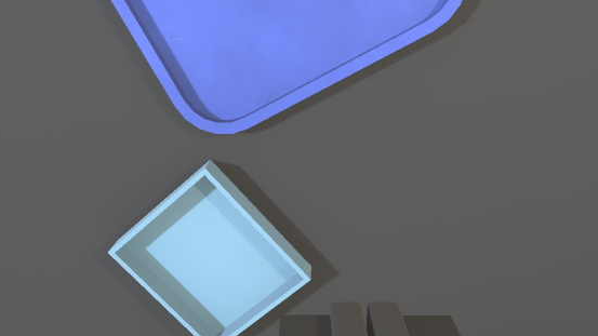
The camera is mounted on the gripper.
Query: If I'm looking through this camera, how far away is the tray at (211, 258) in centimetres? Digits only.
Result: 35.1
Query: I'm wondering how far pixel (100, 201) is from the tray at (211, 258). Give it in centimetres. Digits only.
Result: 8.0
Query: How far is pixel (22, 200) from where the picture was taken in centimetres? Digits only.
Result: 34.7
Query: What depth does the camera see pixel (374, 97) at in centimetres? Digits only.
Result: 32.0
